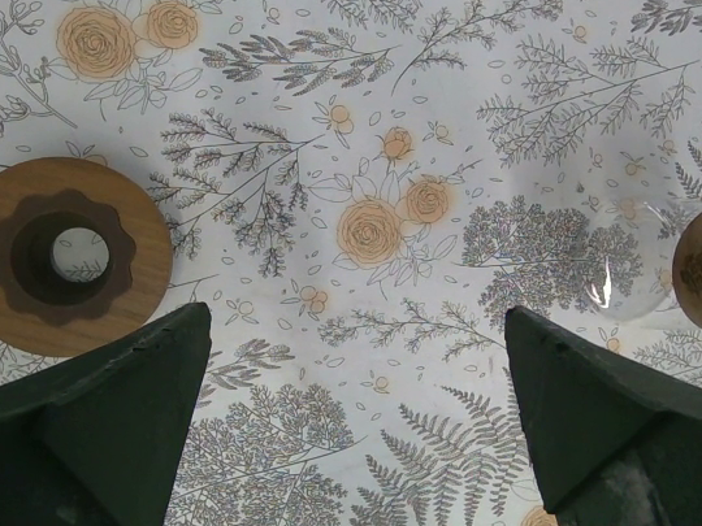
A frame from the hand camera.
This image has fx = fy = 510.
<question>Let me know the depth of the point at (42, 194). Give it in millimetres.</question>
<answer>About 246 millimetres</answer>
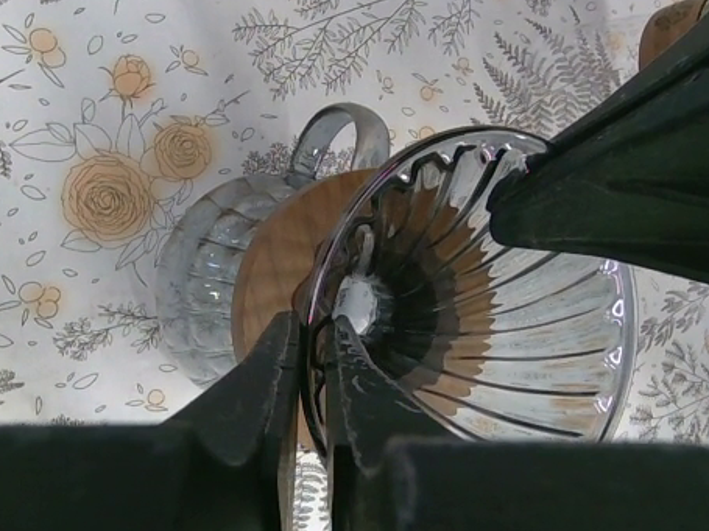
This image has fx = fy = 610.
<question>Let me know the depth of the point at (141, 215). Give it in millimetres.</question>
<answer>About 270 millimetres</answer>
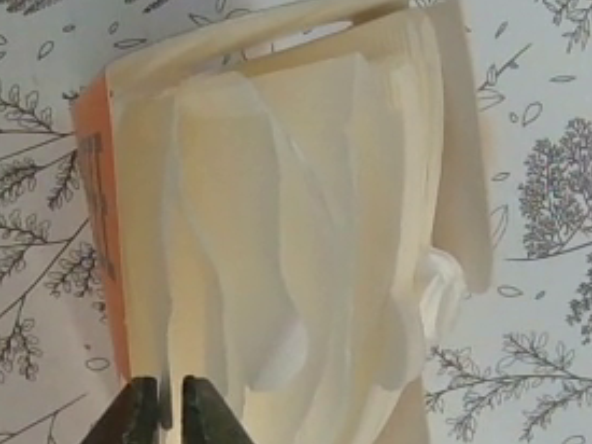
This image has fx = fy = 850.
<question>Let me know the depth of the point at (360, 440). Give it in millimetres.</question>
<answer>About 161 millimetres</answer>
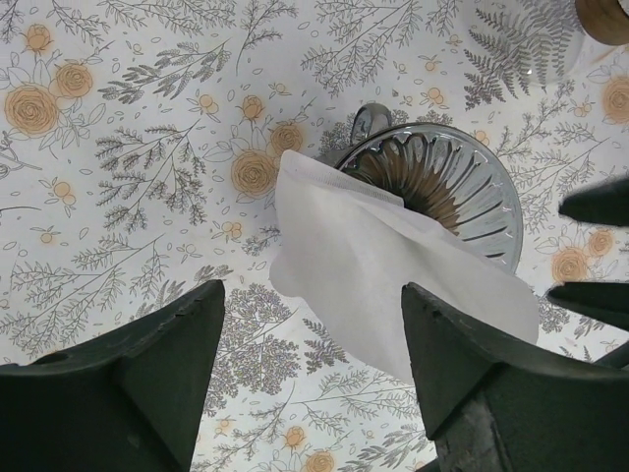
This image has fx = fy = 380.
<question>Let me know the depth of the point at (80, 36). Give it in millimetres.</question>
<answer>About 303 millimetres</answer>
